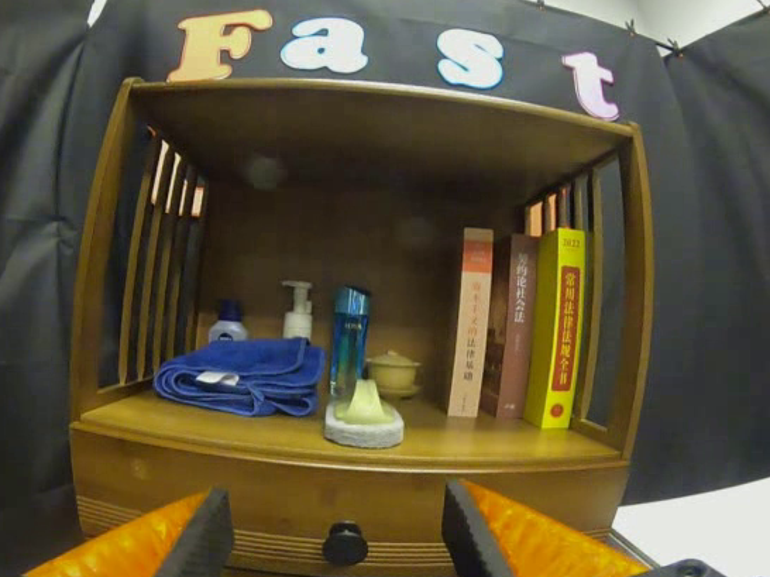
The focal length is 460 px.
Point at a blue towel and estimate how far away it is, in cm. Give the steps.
Position in the image: (268, 366)
Opposite edges: (154, 377), (320, 377)
Apparent span = 320 - 154 = 166 px
Real span ~ 19.9 cm
Distance from the camera = focal length * real span / apparent span = 460 * 19.9 / 166 = 55.1 cm
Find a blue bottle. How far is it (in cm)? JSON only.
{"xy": [350, 302], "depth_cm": 69.4}
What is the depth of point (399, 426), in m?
0.42
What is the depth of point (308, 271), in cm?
76.4
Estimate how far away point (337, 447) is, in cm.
40.8
